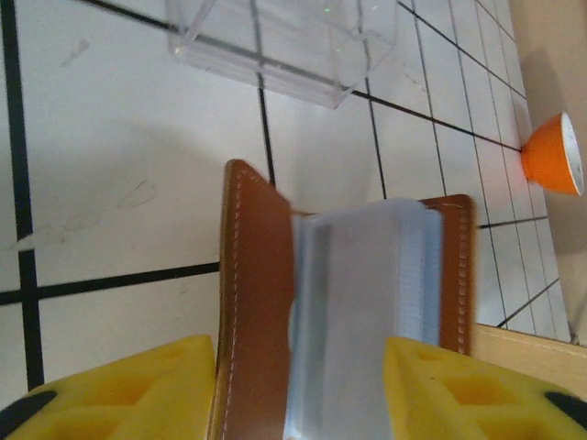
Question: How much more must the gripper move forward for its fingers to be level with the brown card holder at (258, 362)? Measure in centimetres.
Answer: About 1.3 centimetres.

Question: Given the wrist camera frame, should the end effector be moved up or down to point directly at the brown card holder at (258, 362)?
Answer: Down.

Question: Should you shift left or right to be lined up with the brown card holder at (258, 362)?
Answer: Left.

